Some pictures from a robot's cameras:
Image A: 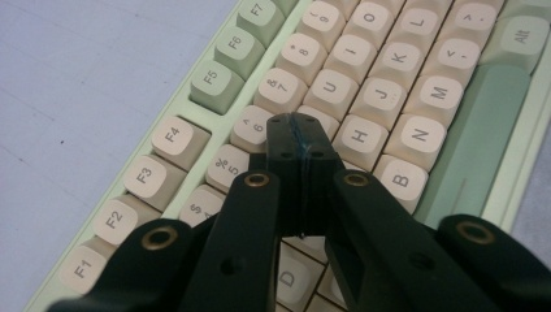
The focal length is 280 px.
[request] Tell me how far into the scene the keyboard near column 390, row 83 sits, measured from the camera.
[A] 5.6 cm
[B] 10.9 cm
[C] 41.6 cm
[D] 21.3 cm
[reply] B
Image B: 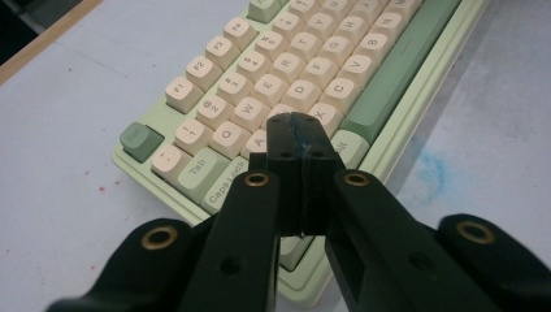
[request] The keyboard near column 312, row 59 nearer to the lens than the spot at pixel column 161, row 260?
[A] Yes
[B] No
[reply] B
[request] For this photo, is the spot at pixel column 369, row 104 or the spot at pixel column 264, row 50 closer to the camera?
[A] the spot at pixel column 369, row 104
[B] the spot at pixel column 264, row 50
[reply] A
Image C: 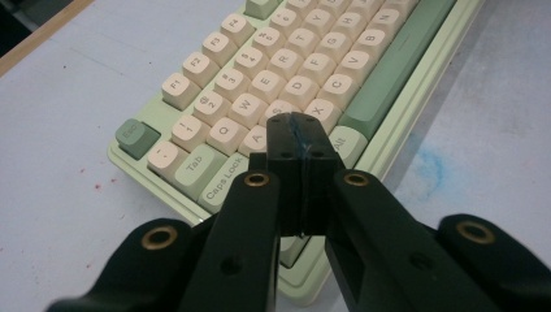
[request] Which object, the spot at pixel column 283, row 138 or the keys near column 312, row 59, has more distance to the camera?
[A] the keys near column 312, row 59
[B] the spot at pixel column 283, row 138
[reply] A
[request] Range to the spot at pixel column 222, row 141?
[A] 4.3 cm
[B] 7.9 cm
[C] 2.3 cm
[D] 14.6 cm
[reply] D
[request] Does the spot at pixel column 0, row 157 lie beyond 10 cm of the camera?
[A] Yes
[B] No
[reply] A
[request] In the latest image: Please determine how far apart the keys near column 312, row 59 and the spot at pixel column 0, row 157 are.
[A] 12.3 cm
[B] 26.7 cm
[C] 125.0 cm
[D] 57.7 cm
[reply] B
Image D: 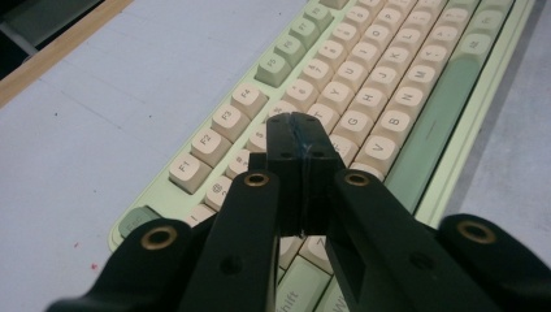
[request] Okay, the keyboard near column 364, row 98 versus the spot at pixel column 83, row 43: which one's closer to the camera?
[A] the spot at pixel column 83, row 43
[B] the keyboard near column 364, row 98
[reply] B
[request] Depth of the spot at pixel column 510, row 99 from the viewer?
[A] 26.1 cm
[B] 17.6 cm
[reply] B
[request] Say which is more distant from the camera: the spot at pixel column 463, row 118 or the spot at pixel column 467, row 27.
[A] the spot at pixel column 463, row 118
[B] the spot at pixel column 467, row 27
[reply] B
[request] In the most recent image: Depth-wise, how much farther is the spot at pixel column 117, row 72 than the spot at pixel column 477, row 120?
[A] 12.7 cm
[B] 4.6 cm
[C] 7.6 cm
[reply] A
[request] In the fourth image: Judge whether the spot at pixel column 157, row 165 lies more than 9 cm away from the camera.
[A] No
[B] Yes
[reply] B
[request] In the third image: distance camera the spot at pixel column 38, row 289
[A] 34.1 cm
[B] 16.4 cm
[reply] B
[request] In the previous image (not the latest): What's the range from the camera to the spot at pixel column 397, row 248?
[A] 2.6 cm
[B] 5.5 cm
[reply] B
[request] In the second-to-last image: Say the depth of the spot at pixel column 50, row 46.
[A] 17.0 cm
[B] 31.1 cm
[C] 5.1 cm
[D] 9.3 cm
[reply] B
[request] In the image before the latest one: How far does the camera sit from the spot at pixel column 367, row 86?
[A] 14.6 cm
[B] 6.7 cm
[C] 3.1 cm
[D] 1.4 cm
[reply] A
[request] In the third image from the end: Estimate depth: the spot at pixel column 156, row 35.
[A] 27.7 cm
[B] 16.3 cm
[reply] A
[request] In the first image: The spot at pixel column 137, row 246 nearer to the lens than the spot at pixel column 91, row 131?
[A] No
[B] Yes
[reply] B
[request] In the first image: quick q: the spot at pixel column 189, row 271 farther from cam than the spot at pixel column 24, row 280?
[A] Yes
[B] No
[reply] B
